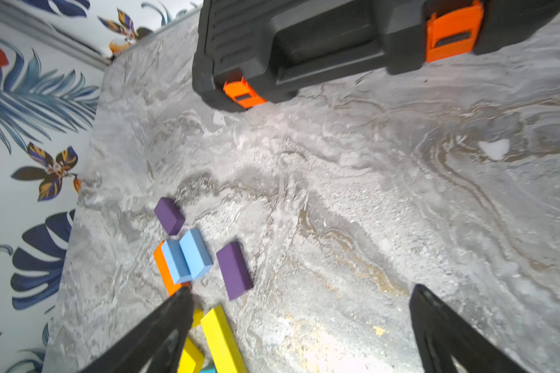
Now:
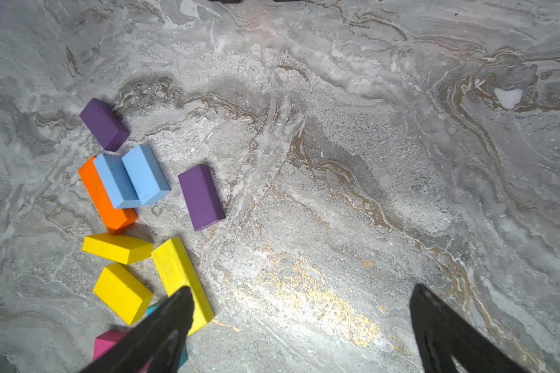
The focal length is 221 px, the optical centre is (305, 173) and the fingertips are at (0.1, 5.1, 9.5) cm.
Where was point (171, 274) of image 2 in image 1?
[216, 339]
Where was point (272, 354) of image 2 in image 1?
out of view
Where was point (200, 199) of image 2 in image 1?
[232, 271]
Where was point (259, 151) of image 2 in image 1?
[275, 225]
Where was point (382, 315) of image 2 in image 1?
out of view
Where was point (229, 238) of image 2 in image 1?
[257, 306]
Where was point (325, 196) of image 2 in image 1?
[332, 263]
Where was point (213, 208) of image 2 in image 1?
[242, 279]
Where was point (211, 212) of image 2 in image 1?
[240, 283]
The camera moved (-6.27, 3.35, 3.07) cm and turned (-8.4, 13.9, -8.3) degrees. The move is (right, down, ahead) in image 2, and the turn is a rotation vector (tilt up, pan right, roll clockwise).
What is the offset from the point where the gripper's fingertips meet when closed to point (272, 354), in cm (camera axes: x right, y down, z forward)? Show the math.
Same point in image 1: out of view, so can't triangulate
Depth by eye ~ 21.8 cm
Right of the camera ~ -3.2 cm
Down from the camera ~ 16.7 cm
From the fingertips = (right, down, depth) - fingertips = (-3.2, 16.7, 21.8) - (0.1, 5.1, 9.5) = (-3.3, 11.6, 12.3) cm
Between the fingers? no
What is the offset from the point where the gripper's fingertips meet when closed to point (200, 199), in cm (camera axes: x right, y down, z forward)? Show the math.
Same point in image 1: (232, 271)
Lens distortion: small
Without the rotation = (232, 271) rotated by (8.4, -13.9, 8.3) degrees = (159, 228)
Parallax in x = 159 - 200 = -41 px
Pixels from centre = 159 - 305 = -146 px
Depth = (focal length * move right - pixels from centre * move ahead) / parallax = (221 * (-6.27) - (-146) * 3.07) / (-41) = (-1385.67 - (-448.22)) / (-41) = -937.45 / (-41) = 22.9 cm
Right of the camera = (x - centre x) * depth / focal length = (200 - 305) * 22.9 / 221 = -10.9 cm
Down from the camera = (y - centre y) * depth / focal length = (199 - 173) * 22.9 / 221 = 2.7 cm
From the fingertips = (right, down, depth) - fingertips = (-10.9, 2.7, 22.9) - (0.1, 5.1, 9.5) = (-11.0, -2.4, 13.4) cm
Between the fingers? no
